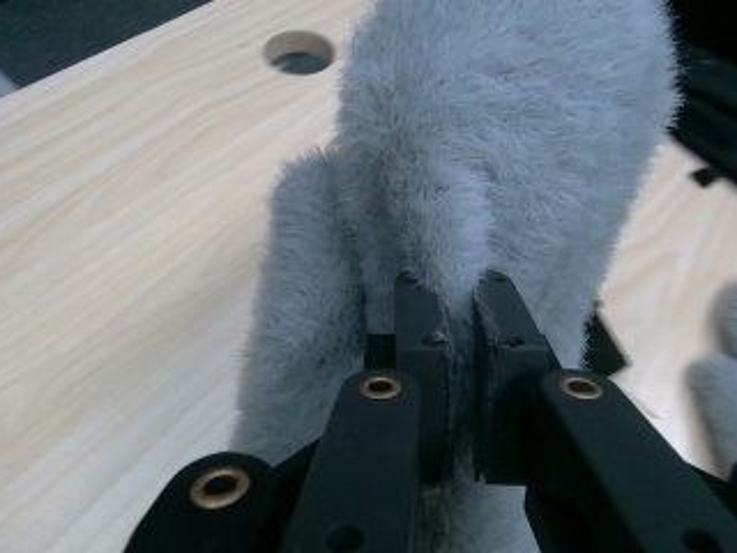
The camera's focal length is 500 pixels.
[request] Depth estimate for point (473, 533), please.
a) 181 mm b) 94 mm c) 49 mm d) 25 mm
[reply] b
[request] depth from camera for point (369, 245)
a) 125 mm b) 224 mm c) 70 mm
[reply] a
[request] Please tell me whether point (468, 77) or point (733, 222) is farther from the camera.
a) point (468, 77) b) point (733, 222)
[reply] b
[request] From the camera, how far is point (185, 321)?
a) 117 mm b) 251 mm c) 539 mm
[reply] b
